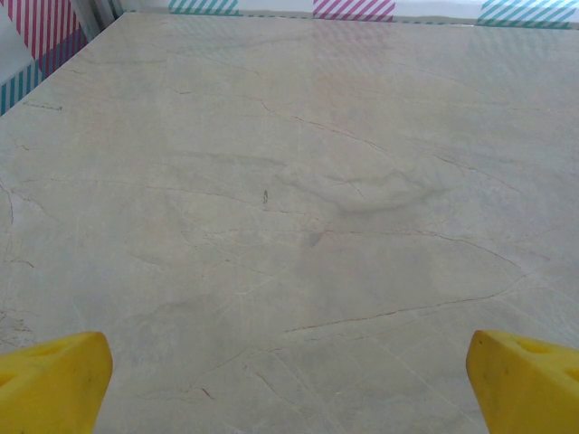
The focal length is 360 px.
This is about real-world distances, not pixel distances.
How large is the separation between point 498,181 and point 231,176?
0.161 m

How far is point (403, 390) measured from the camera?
0.138 meters

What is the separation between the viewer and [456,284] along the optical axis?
16.7cm

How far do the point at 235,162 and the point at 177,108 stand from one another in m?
0.081

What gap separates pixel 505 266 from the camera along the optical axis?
17.3cm

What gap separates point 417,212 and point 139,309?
0.151 meters

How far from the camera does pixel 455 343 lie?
149 millimetres

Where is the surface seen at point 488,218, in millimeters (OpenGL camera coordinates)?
(111, 0, -192)

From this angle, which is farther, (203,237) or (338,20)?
(338,20)

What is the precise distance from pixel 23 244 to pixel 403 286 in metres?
0.199

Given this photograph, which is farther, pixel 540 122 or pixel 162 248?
pixel 540 122

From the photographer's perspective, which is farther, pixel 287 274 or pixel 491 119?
pixel 491 119

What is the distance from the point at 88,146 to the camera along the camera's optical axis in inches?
9.61

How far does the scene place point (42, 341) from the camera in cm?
15.5

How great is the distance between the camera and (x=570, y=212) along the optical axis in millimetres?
193

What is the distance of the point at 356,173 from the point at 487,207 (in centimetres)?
7.5

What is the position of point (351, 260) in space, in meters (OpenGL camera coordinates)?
(0.033, -0.021, -0.177)

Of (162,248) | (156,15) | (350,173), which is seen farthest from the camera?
(156,15)

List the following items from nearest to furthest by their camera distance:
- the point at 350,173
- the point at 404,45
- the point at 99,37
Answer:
the point at 350,173
the point at 404,45
the point at 99,37

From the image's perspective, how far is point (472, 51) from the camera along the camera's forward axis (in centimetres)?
31.8

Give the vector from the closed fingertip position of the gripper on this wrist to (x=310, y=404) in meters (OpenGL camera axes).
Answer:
(0.009, -0.037, -0.043)

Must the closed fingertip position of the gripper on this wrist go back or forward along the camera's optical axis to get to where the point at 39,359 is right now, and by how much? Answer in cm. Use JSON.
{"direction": "back", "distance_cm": 1.7}

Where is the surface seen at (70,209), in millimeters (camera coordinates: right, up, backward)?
(-125, 5, -206)

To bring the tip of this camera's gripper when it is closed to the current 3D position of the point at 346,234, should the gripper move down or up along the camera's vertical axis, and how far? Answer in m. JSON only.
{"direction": "up", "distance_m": 0.027}

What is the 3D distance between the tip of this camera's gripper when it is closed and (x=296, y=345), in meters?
0.061

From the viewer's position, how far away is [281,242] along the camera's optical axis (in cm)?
18.6

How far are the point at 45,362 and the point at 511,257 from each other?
19.3 centimetres
